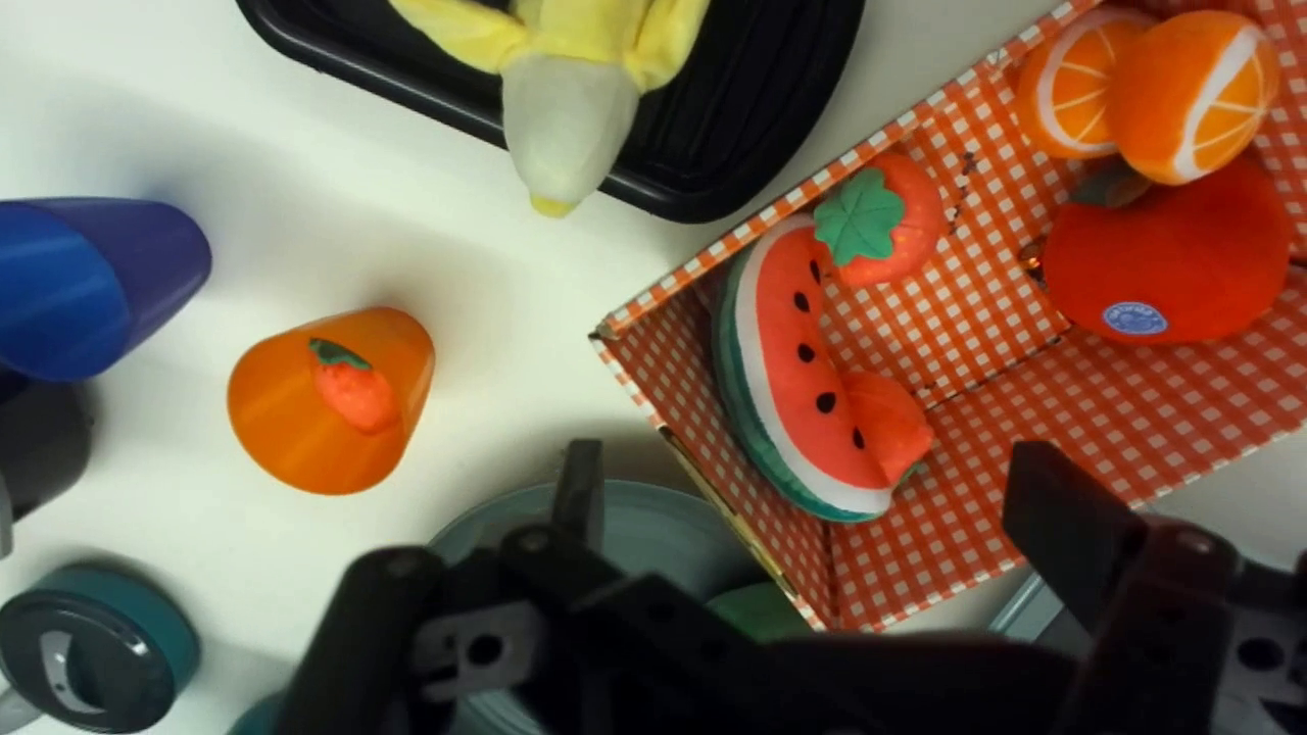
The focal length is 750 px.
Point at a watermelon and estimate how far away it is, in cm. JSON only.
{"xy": [791, 379], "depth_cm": 30.1}
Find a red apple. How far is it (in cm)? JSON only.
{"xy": [1164, 256], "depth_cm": 27.4}
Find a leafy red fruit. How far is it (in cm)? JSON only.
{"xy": [883, 218], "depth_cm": 29.6}
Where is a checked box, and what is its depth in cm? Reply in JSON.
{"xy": [960, 532], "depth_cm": 32.7}
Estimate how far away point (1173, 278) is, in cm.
27.5
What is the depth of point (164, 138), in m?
0.363
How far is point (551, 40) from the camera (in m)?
0.270
